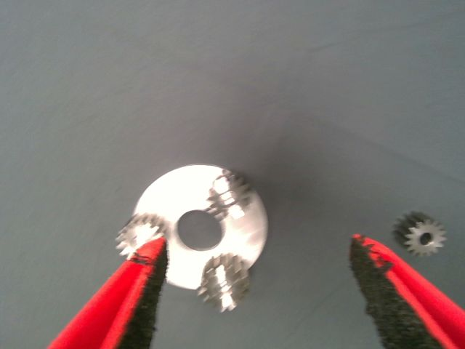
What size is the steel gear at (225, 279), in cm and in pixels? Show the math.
Physical size ≈ 5.3 cm
Endpoints: (211, 302), (240, 256)
Size in pixels = √((240 − 211)² + (302 − 256)²) = 54 px
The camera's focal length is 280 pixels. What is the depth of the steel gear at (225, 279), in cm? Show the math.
Distance = focal length × physical size ÷ size in pixels = 280 × 5.3 ÷ 54 = 27.5 cm
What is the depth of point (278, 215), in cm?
29.1
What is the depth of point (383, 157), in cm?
28.6
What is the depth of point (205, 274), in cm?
28.4
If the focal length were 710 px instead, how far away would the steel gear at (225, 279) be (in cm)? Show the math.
Distance = focal length × physical size ÷ size in pixels = 710 × 5.3 ÷ 54 = 69.7 cm
